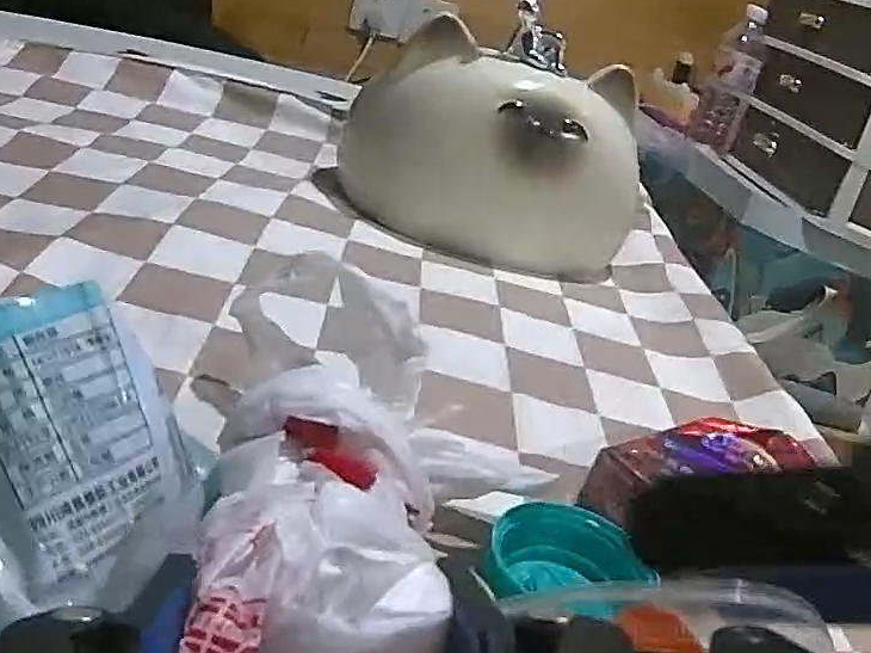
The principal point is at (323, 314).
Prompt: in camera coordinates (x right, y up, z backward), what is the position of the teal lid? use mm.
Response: (73, -52, -248)

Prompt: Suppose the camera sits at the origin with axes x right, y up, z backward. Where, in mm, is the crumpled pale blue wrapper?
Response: (-51, -16, -161)

